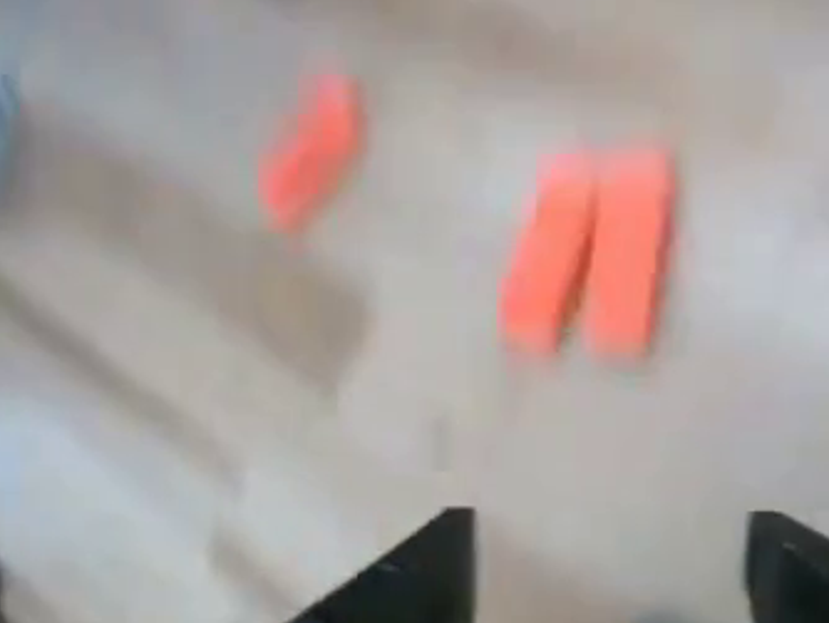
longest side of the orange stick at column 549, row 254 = 69 mm
